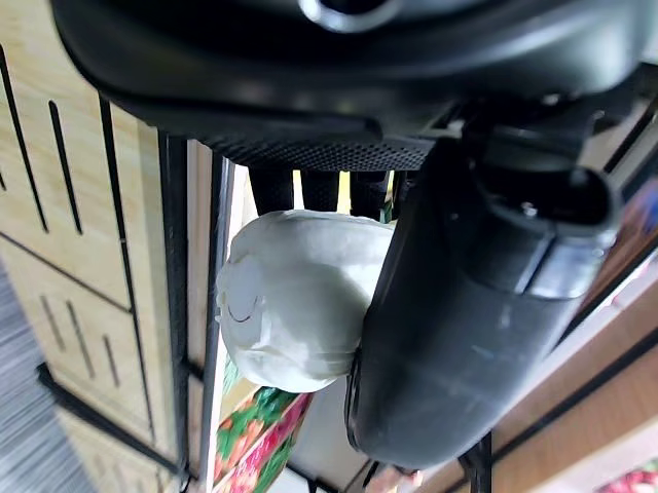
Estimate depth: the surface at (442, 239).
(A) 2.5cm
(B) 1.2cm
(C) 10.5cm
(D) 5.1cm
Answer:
(D)
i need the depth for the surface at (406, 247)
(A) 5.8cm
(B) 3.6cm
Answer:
(A)
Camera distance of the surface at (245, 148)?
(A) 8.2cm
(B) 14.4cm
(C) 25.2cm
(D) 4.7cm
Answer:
(A)
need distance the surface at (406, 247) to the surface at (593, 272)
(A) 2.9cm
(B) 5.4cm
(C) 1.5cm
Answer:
(A)
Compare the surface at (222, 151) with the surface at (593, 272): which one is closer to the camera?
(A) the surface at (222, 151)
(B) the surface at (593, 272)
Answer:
(B)
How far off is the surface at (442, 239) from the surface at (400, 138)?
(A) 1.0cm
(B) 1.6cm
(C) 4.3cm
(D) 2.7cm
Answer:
(D)
